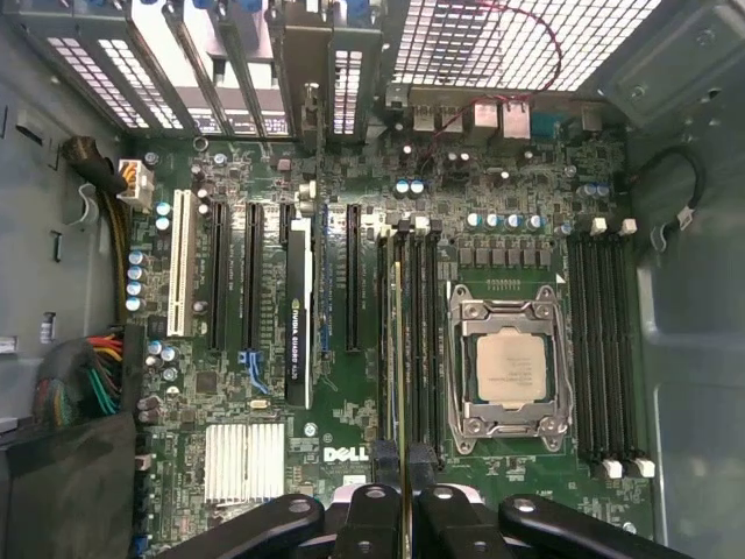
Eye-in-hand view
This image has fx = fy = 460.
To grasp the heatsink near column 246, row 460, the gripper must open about 44 mm.
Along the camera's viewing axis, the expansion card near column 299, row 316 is 212 mm out.
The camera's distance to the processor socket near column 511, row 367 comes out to 280 mm.
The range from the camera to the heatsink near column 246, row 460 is 259 mm.
